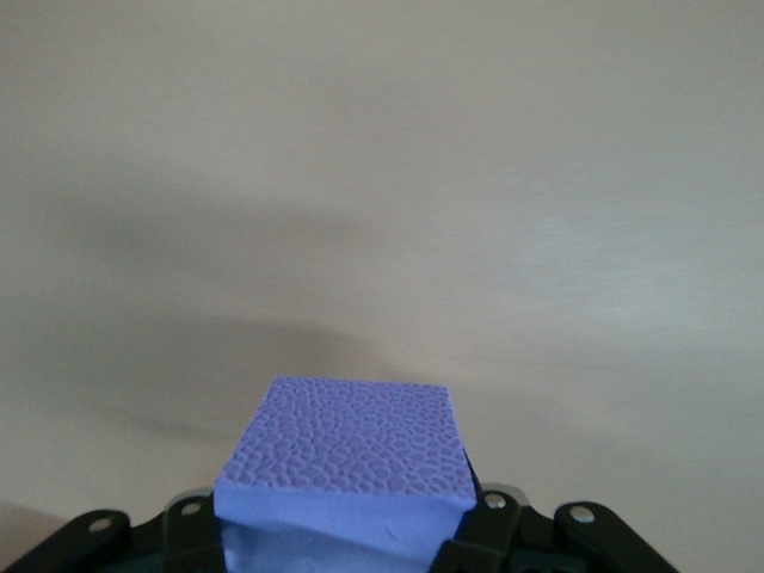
* **measured depth of the purple block (centimetres):** 11.1
* **required jaw opening for the purple block (centimetres):** 5.9
